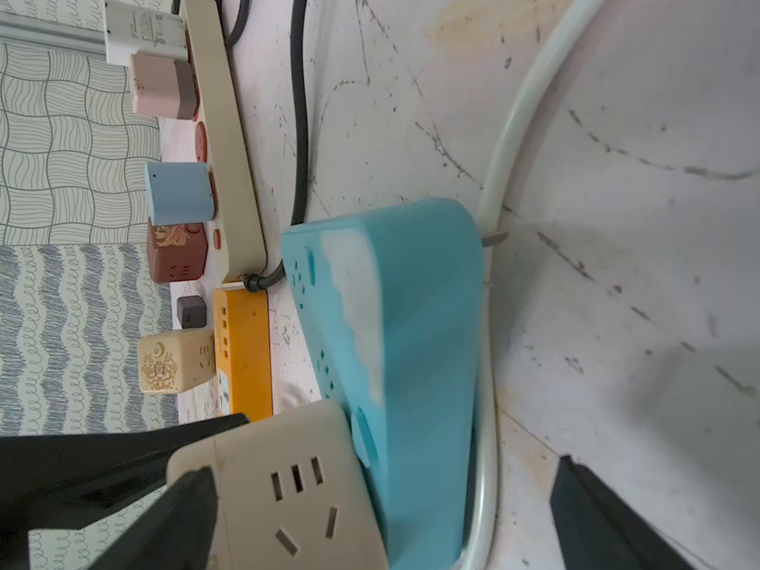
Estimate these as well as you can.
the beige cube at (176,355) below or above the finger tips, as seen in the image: above
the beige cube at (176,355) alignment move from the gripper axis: left: 216 millimeters, down: 197 millimeters
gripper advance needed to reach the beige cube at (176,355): 283 millimeters
